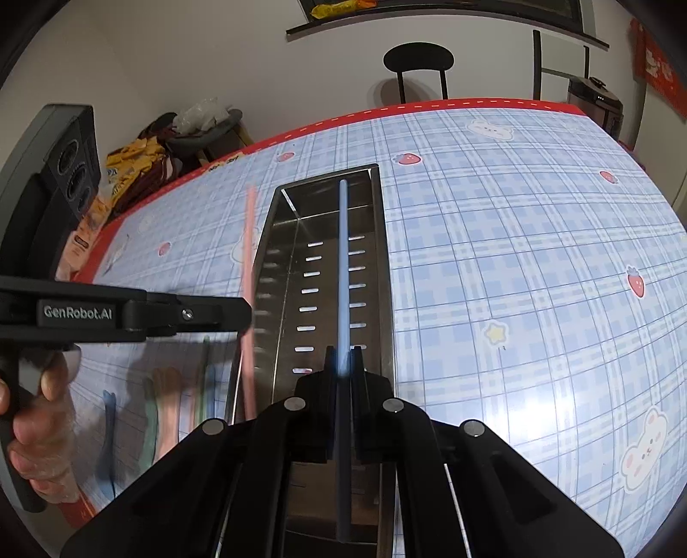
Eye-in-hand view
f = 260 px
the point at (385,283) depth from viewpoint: 5.7 inches
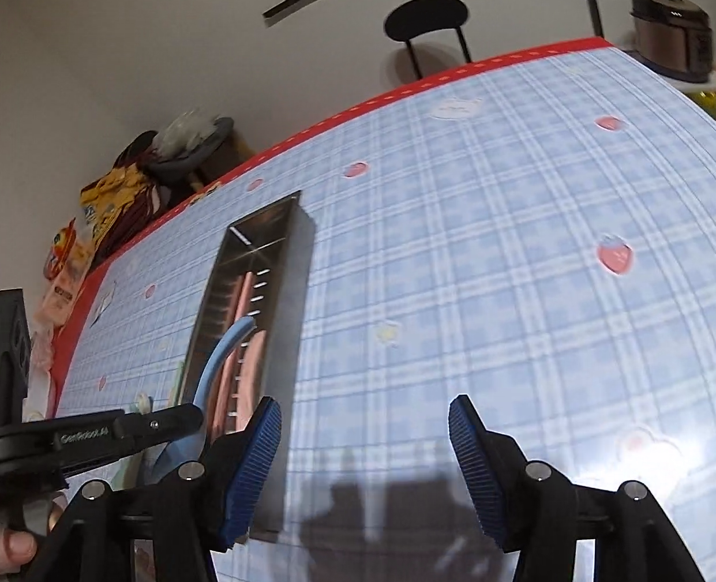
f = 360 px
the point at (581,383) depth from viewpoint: 6.2 inches
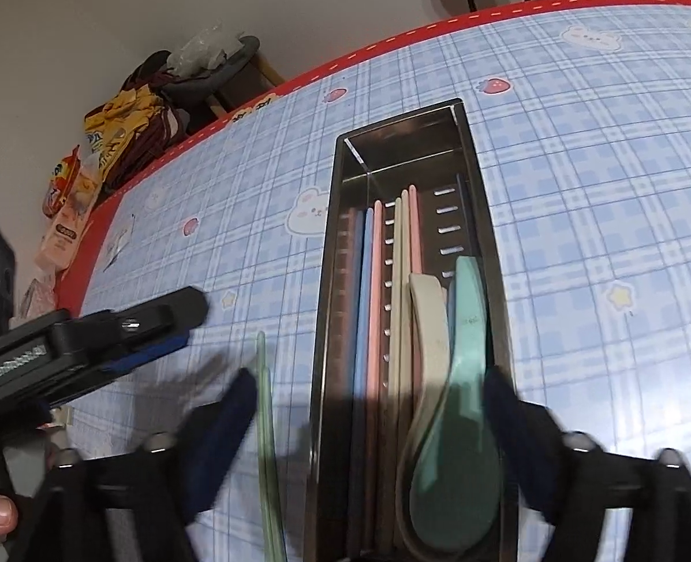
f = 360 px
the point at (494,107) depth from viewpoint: 9.7 inches
